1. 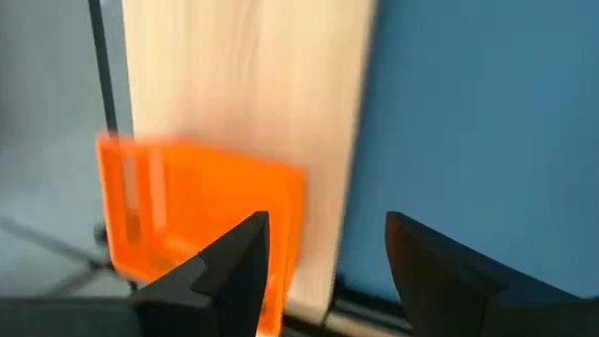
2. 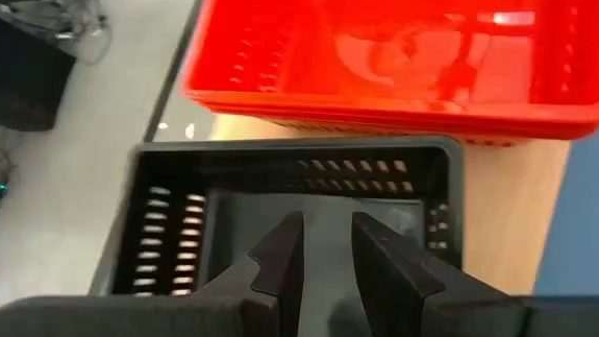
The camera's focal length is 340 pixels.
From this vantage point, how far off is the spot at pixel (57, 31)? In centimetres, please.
190.1 cm.
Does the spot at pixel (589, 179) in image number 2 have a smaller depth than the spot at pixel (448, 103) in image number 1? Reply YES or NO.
YES.
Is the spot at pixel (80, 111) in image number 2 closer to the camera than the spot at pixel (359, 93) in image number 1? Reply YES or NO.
NO.
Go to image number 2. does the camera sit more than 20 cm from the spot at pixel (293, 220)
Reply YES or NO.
NO.
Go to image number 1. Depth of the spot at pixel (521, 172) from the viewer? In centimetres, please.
23.3 cm.
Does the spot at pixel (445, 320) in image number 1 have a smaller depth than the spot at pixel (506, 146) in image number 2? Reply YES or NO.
YES.
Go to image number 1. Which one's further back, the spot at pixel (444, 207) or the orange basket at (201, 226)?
The orange basket at (201, 226).
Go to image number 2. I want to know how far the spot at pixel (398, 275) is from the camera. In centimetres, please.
6.7 cm.
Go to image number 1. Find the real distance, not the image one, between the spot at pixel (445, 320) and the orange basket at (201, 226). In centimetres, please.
25.8 cm.
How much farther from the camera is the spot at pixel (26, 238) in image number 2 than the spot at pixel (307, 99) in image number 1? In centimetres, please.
143.0 cm.
